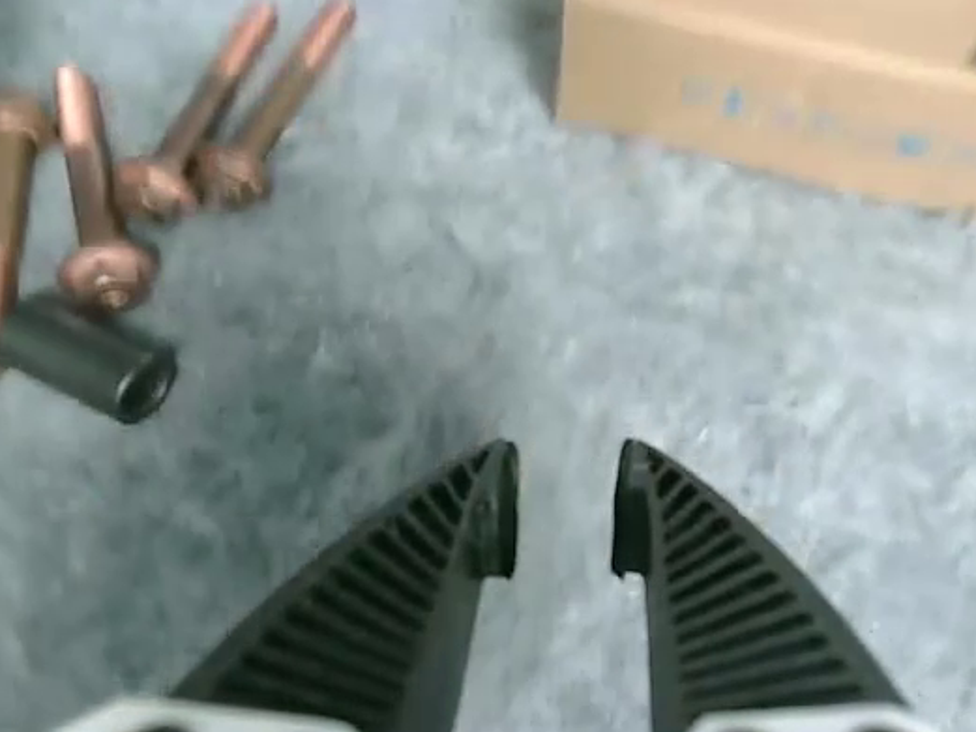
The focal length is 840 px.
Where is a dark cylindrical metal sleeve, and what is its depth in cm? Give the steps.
Pixel: (105, 364)
Opposite edges: (3, 319), (167, 393)
Span in pixels = sqrt((167 - 3)^2 + (393 - 319)^2) = 180 px
Actual span: about 3.9 cm
Depth = focal length * actual span / span in pixels = 840 * 3.9 / 180 = 18.2 cm
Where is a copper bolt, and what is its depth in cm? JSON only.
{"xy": [231, 171], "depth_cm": 20.8}
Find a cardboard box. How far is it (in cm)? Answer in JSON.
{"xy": [847, 58], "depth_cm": 19.1}
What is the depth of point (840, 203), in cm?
23.3
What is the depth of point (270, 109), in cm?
22.2
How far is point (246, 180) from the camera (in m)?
0.208
